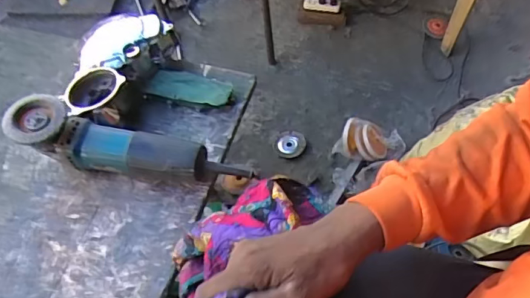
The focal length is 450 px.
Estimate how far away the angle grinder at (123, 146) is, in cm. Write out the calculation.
Endpoints: (14, 102), (248, 177)
Physical span ≈ 35.3 cm
Apparent span = √((248 - 14)² + (177 - 102)²) = 246 px
Depth = focal length · physical span / apparent span = 450 · 35.3 / 246 = 64.6 cm
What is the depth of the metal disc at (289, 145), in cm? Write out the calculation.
Endpoints: (274, 145), (307, 145)
Physical span ≈ 8.7 cm
Apparent span = 307 - 274 = 33 px
Depth = focal length · physical span / apparent span = 450 · 8.7 / 33 = 118.6 cm
